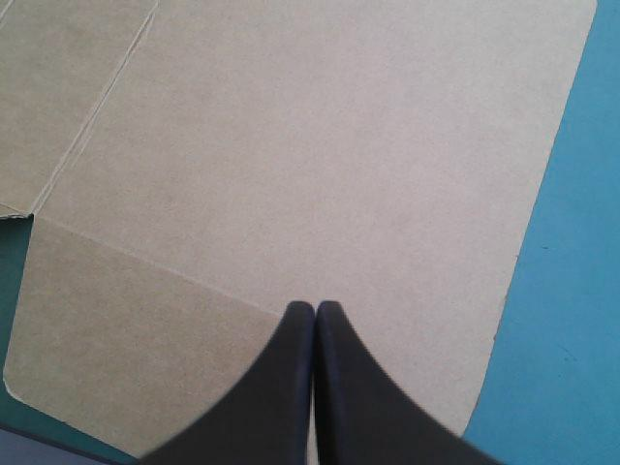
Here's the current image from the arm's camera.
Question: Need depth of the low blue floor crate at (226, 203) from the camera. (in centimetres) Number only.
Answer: No low blue floor crate in this image.

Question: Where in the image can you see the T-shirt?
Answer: Not in frame.

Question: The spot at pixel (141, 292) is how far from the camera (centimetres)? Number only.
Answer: 27.8

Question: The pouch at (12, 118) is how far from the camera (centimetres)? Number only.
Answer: Pouch not found.

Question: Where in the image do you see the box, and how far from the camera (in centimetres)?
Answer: (320, 145), 30.4 centimetres

